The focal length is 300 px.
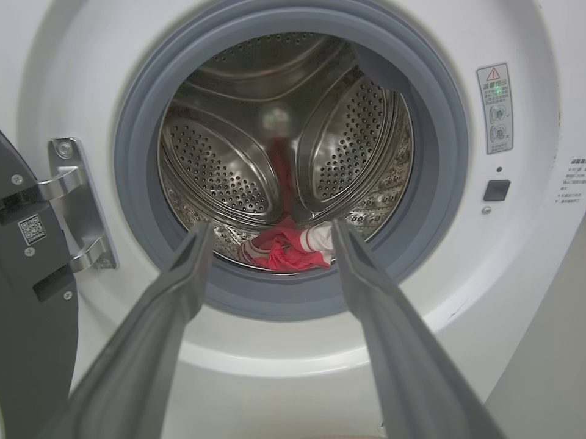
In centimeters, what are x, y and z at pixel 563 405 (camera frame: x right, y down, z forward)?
(52.6, 36.4, 58.8)

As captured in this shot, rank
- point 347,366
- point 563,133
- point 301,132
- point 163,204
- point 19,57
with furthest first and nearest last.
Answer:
point 301,132 → point 347,366 → point 163,204 → point 563,133 → point 19,57

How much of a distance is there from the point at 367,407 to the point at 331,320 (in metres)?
0.180

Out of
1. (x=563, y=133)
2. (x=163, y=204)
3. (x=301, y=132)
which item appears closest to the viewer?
(x=563, y=133)

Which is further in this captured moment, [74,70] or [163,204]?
[163,204]

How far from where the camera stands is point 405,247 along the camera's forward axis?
13.79 inches

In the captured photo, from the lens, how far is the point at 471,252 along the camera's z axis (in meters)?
0.354

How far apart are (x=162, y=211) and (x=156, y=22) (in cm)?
19.1

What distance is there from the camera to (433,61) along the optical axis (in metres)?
0.248

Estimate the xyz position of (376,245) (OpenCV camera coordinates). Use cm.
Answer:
(10.8, 3.4, 39.9)

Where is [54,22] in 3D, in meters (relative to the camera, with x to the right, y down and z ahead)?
(-0.179, -0.148, 0.205)

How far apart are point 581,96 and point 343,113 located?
0.440m

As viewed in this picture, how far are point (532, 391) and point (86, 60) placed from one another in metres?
0.896

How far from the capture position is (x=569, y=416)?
570 millimetres

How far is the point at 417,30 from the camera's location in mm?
238

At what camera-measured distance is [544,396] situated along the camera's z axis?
0.608 meters

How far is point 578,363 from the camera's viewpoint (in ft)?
2.187

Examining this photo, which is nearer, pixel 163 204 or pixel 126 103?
pixel 126 103

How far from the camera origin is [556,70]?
243 millimetres

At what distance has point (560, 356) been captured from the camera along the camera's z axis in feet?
2.237

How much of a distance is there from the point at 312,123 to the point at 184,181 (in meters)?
0.325

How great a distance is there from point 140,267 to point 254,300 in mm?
138
